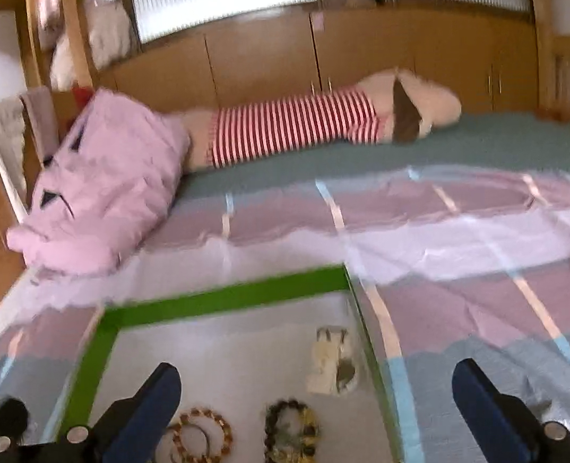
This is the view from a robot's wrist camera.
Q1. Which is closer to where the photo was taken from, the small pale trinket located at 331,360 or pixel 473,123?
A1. Going with the small pale trinket located at 331,360.

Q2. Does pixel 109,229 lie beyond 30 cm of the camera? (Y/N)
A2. Y.

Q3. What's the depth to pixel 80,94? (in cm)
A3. Somewhere near 91.7 cm.

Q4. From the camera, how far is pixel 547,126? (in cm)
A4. About 90.3 cm.

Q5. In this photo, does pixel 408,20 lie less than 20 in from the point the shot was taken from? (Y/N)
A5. N.

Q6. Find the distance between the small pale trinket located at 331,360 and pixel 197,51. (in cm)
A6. Just about 114.1 cm.

